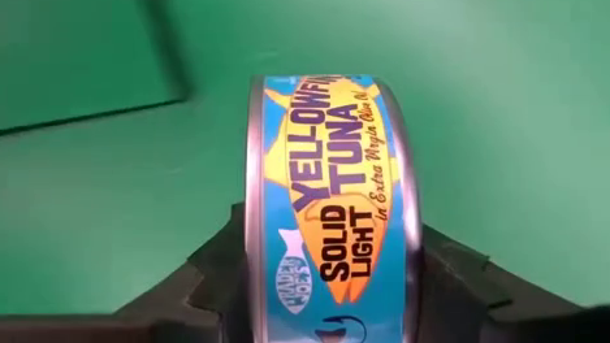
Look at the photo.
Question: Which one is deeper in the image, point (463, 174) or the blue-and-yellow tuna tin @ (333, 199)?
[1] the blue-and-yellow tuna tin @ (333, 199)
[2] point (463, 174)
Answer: 2

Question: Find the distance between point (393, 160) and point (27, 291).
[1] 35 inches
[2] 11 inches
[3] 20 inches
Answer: 2

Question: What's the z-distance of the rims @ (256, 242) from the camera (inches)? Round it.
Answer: 3 inches

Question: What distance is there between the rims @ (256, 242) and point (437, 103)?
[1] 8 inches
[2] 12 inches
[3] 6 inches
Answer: 3

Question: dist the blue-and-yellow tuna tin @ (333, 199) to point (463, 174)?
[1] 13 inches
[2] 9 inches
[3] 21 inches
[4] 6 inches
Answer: 4

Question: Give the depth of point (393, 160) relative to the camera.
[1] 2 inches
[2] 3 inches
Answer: 2

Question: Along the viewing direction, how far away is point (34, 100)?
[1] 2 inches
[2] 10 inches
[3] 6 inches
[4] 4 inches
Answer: 2

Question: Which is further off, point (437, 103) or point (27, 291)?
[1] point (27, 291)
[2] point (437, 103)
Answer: 1

